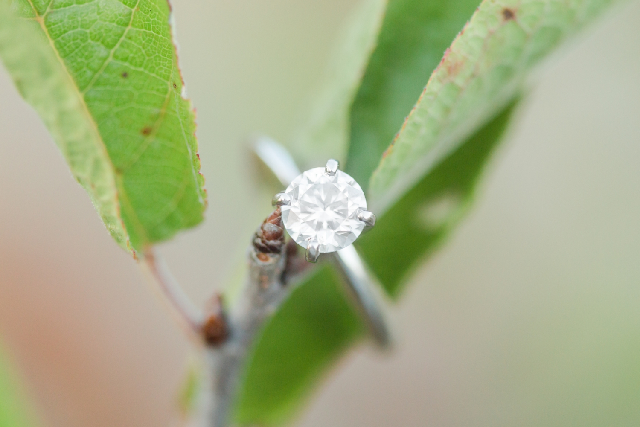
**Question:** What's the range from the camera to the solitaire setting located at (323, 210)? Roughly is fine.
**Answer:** 6 centimetres.

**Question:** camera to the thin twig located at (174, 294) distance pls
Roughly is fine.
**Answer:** 7 centimetres.

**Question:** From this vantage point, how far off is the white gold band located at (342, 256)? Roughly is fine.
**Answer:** 7 centimetres.

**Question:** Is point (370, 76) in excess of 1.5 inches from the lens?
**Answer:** Yes.

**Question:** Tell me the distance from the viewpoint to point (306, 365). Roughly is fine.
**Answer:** 8 centimetres.

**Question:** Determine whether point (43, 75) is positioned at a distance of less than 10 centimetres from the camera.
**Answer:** Yes.

